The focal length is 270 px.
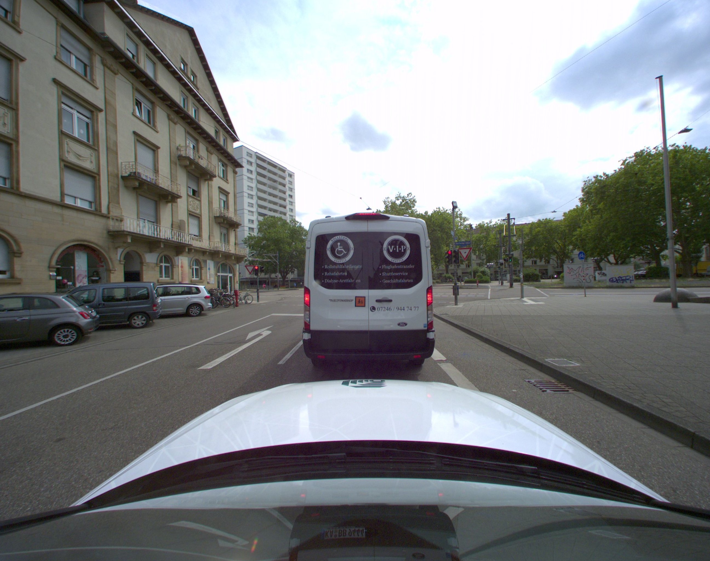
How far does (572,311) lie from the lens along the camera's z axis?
927cm

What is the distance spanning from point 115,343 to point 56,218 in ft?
32.0

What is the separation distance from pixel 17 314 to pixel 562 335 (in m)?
13.9

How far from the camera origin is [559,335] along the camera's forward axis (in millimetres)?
6070

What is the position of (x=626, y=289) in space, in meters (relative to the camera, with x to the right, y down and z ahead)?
(20.89, 0.79, 20.86)

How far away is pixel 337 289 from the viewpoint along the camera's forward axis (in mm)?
3920

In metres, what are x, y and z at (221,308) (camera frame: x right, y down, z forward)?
(-8.96, 1.90, 17.16)

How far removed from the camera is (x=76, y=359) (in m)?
6.25

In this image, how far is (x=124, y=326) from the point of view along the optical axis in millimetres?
10676

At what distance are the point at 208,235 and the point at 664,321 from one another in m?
29.6

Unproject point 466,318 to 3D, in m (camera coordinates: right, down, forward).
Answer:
(3.68, 1.36, 9.15)

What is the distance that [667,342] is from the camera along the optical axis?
503cm

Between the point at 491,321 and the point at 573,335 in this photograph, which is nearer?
the point at 573,335

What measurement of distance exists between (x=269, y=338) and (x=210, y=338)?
2.02 metres

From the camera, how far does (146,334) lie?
953cm

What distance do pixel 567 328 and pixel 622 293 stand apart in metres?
17.2

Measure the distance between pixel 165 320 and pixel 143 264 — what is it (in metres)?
8.16

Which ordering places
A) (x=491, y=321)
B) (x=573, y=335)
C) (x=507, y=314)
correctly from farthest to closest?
(x=507, y=314), (x=491, y=321), (x=573, y=335)

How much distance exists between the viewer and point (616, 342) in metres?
5.26

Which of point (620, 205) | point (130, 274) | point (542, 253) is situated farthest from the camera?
point (542, 253)

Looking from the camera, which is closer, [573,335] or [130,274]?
[573,335]

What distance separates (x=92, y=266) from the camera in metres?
16.1

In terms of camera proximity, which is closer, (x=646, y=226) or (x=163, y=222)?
(x=163, y=222)
